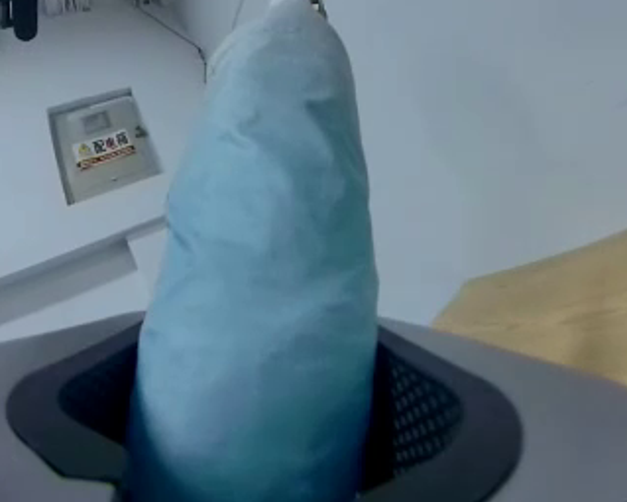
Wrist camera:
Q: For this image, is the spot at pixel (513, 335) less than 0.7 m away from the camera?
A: Yes.
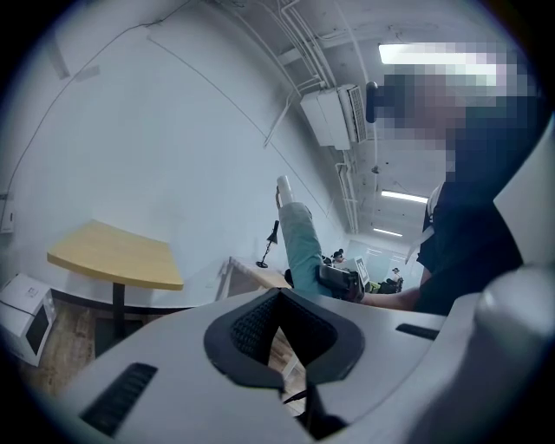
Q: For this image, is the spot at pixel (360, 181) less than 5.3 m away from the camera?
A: Yes.
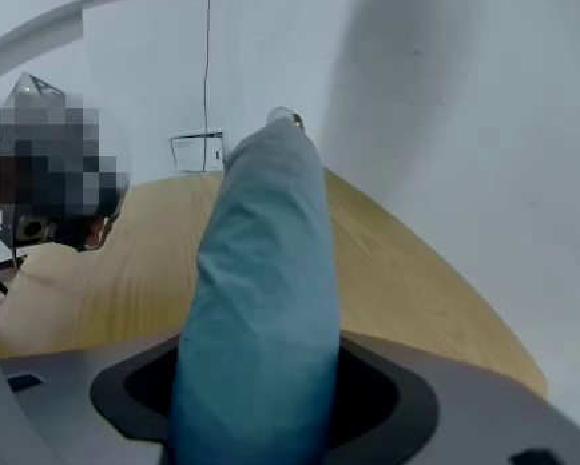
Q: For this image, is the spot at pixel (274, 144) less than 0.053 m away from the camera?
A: No.
